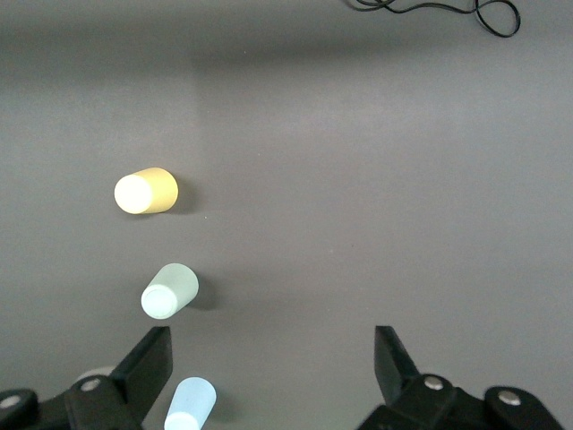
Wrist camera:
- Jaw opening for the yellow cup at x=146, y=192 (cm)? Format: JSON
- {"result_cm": 10.0}
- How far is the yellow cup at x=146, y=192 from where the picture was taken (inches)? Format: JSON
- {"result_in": 19.8}
